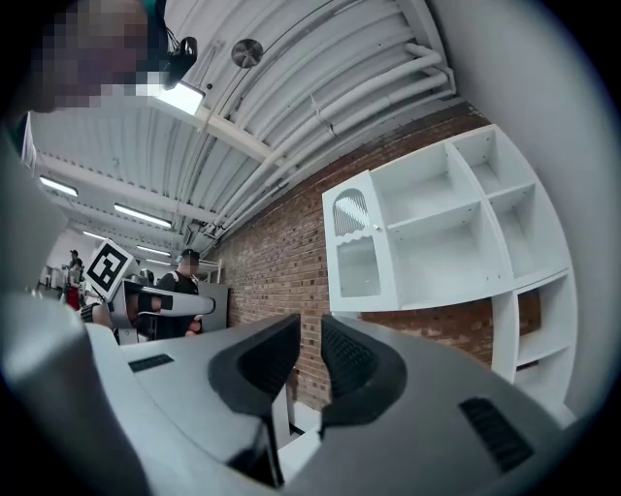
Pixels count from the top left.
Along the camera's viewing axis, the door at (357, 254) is 0.6 metres out.
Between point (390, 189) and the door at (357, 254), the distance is 0.5 metres.
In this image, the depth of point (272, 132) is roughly 1.3 metres.
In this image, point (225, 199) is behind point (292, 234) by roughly 0.9 metres.
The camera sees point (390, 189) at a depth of 0.8 metres.
